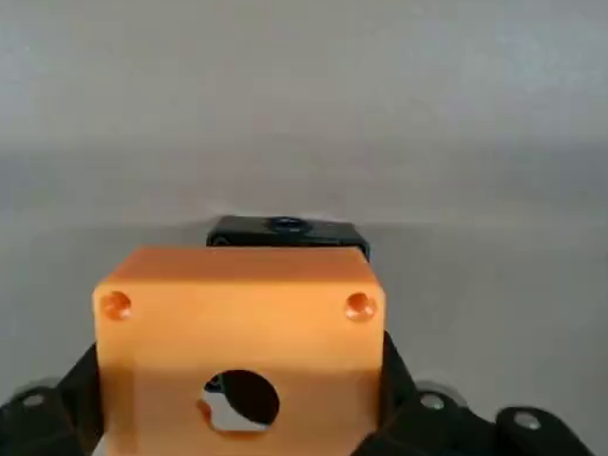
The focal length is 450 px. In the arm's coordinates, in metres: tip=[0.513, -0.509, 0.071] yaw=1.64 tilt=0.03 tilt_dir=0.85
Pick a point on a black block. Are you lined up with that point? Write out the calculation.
Black block: pixel (288, 230)
Going straight down, the gripper lands at: (256, 274)
Offset right in the image ≈ 0.015 m
Offset up in the image ≈ 0.028 m
Image right, in the arm's axes = (cos(yaw), sin(yaw)) = (cos(1.64), sin(1.64)) = (-0.069, 0.998)
Image up, in the arm's axes = (-sin(yaw), cos(yaw)) = (-0.998, -0.069)
Move = offset right × image right + offset up × image up = 0.015 × (-0.069, 0.998) + 0.028 × (-0.998, -0.069) = (-0.029, 0.013) m
Goal = tip + move = (0.513, -0.509) + (-0.029, 0.013) = (0.484, -0.496) m
Distance to move = √((-0.029)² + 0.013²) = 0.032 m
Lined up (within 0.02 m)? 0.032 ≥ 0.02, so no
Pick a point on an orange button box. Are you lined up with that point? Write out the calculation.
Orange button box: pixel (240, 344)
Going straight down, the gripper lands at: (256, 274)
Offset right in the image ≈ 0.000 m
Offset up in the image ≈ 0.017 m (measured parallel to the ground, though from here the point appears below the landing spot)
Image right, in the arm's axes = (cos(yaw), sin(yaw)) = (cos(1.64), sin(1.64)) = (-0.069, 0.998)
Image up, in the arm's axes = (-sin(yaw), cos(yaw)) = (-0.998, -0.069)
Move = offset right × image right + offset up × image up = 0.000 × (-0.069, 0.998) + 0.017 × (-0.998, -0.069) = (-0.017, -0.001) m
Goal = tip + move = (0.513, -0.509) + (-0.017, -0.001) = (0.496, -0.510) m
Distance to move = √((-0.017)² + (-0.001)²) = 0.017 m
Lined up (within 0.02 m)? 0.017 < 0.02, so yes
